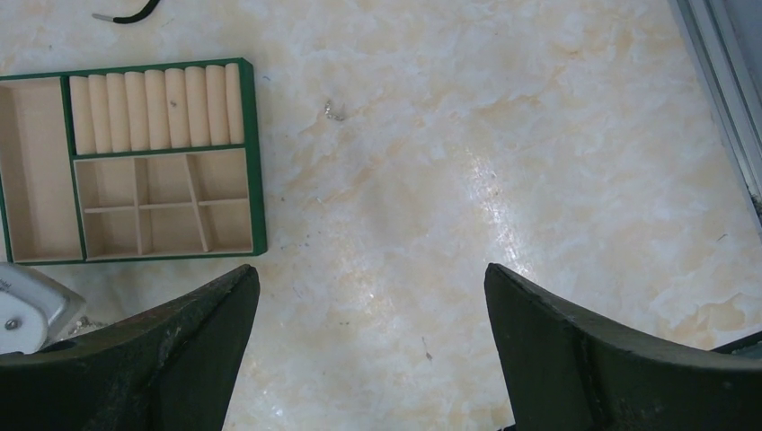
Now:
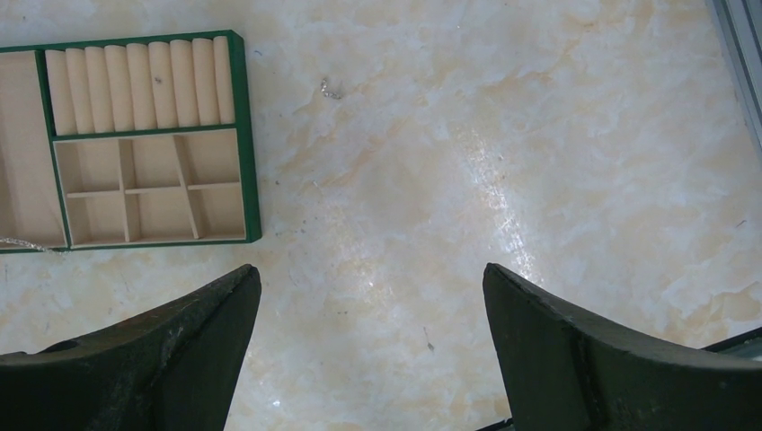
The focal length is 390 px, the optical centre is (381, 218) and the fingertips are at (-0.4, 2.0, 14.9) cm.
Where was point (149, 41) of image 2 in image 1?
[166, 68]
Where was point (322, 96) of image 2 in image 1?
[325, 118]
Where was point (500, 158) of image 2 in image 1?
[493, 175]
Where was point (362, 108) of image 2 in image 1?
[363, 129]
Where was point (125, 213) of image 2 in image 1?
[138, 227]
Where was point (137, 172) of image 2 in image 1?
[150, 189]
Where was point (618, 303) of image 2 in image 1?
[608, 314]
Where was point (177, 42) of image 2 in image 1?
[191, 69]
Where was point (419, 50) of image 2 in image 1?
[416, 76]
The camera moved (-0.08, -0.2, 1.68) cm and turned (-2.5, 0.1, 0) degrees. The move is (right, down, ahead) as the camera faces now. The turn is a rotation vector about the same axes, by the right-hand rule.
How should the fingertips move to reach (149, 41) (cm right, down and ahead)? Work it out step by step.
Match in image 1: (166, 68)
Lens distortion: small
Without the rotation = (166, 68) rotated by (2.5, -0.1, 0) degrees = (161, 48)
Disparity in x = 161 - 149 = 12 px
Pixels from centre = 161 - 381 = -220 px
Depth = (focal length * move right - pixels from centre * move ahead) / disparity = (390 * (-0.08) - (-220) * 1.68) / 12 = (-31.2 - (-369.6)) / 12 = 338.4 / 12 = 28.2 cm
Right of the camera: about -17.0 cm
Down from the camera: about -12.9 cm
Offset = (right, down, depth) - fingertips = (-17.0, -12.9, 28.2) - (-0.4, 2.0, 14.9) = (-16.6, -14.9, 13.3) cm
Between the fingers? no
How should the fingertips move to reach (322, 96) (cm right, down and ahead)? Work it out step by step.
Match in image 1: (325, 118)
Lens distortion: small
Without the rotation = (325, 118) rotated by (2.5, -0.1, 0) degrees = (324, 100)
Disparity in y = 100 - 96 = 4 px, too small to triangulate
Depth by eye: about 29.8 cm
Right of the camera = (x - centre x) * depth / focal length = (322 - 381) * 29.8 / 390 = -4.5 cm
Down from the camera = (y - centre y) * depth / focal length = (96 - 218) * 29.8 / 390 = -9.3 cm
Offset = (right, down, depth) - fingertips = (-4.5, -9.3, 29.8) - (-0.4, 2.0, 14.9) = (-4.1, -11.3, 14.9) cm
Between the fingers? no
